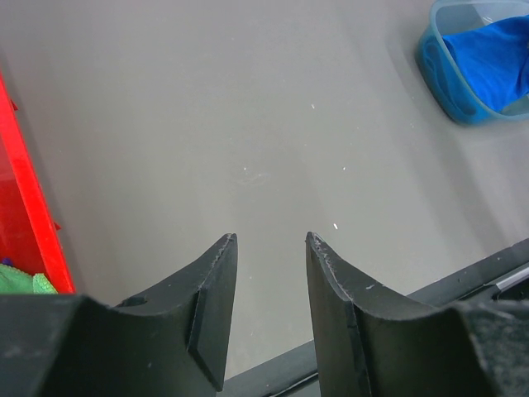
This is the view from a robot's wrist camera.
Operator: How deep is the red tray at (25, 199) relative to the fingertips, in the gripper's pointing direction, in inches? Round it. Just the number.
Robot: 3
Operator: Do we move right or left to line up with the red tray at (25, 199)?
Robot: left
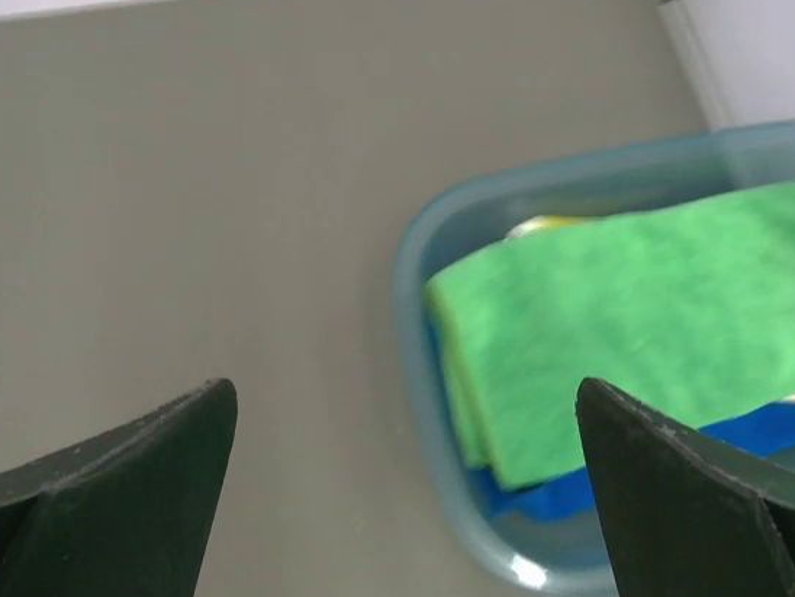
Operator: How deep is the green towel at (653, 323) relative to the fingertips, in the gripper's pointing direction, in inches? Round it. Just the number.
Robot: 6
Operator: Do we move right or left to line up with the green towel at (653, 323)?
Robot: right
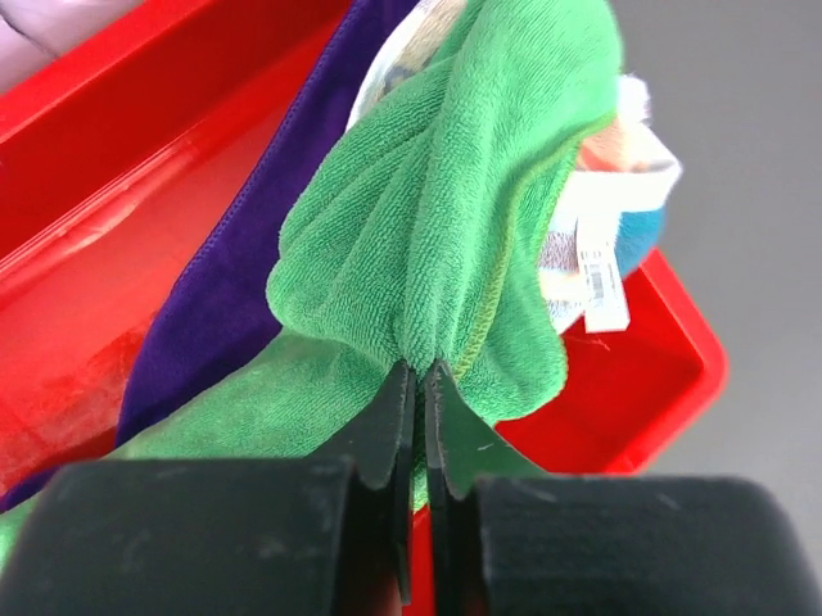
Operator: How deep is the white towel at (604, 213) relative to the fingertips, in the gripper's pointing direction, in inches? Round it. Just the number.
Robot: 3
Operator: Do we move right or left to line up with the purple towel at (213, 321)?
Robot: left
